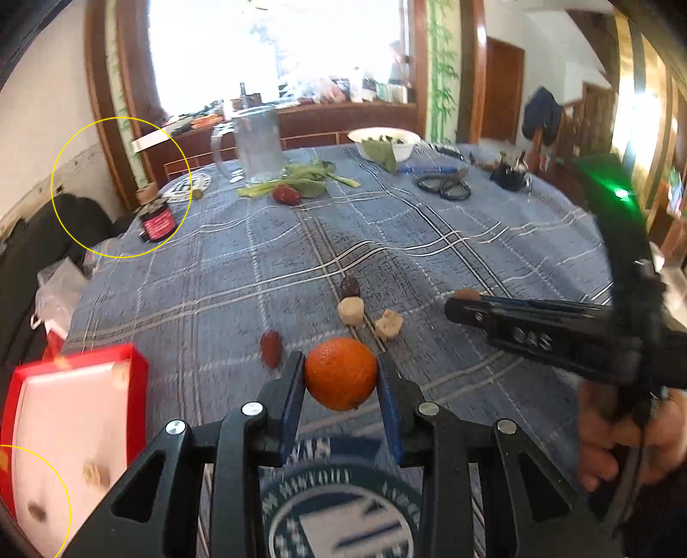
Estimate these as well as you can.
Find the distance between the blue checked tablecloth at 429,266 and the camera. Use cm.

25.1 centimeters.

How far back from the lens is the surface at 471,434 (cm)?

Its depth is about 6.7 centimeters.

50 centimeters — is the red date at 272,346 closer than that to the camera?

yep

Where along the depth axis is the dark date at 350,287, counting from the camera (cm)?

23.2 centimeters from the camera.

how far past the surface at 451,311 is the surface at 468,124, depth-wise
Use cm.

Roughly 67.7 centimeters.

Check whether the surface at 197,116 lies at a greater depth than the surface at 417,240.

yep

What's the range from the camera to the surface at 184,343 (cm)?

20.9 centimeters, roughly.

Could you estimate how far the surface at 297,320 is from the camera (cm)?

The surface at 297,320 sits about 22.5 centimeters away.

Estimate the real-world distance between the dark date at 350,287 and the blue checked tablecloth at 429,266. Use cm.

Estimated: 8.4 centimeters.

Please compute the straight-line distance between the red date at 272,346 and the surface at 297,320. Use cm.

Around 3.8 centimeters.

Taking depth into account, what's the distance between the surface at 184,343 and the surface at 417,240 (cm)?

The distance is about 27.1 centimeters.

